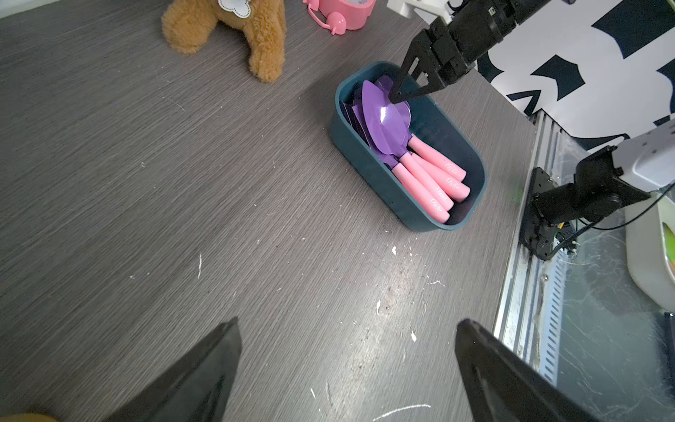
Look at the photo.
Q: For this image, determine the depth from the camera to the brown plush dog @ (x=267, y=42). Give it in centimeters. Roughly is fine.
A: Roughly 32cm from the viewpoint.
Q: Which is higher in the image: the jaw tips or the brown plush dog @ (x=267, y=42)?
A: In the image, the brown plush dog @ (x=267, y=42) appears higher than the jaw tips.
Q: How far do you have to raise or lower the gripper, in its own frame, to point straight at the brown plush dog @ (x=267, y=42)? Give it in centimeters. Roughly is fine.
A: It's 13cm up in the gripper's frame.
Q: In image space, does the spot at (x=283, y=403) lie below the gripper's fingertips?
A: Yes.
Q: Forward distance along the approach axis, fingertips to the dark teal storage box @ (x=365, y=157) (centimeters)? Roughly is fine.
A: 25cm forward.
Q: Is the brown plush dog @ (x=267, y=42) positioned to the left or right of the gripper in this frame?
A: Easy: left.
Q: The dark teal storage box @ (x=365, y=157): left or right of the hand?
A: I'm going with right.
